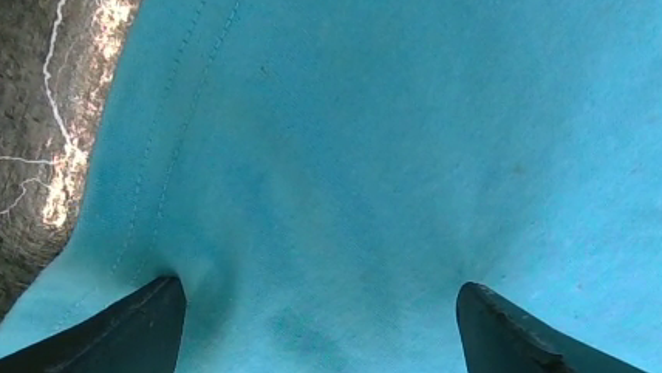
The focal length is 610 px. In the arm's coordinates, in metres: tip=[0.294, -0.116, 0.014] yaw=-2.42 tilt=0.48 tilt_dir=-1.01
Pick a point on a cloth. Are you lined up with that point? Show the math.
Cloth: at (419, 71)
Going straight down, the gripper lands at: (317, 291)
Offset right in the image ≈ 0.022 m
Offset up in the image ≈ 0.055 m
Image right, in the arm's axes = (cos(yaw), sin(yaw)) = (cos(-2.42), sin(-2.42)) = (-0.751, -0.661)
Image up, in the arm's axes = (-sin(yaw), cos(yaw)) = (0.661, -0.751)
Move = offset right × image right + offset up × image up = 0.022 × (-0.751, -0.661) + 0.055 × (0.661, -0.751) = (0.020, -0.056) m
Target = tip + move = (0.294, -0.116) + (0.020, -0.056) = (0.314, -0.172) m
Distance to move = √(0.020² + (-0.056)²) = 0.059 m
Lined up (within 0.02 m)? 0.059 ≥ 0.02, so no
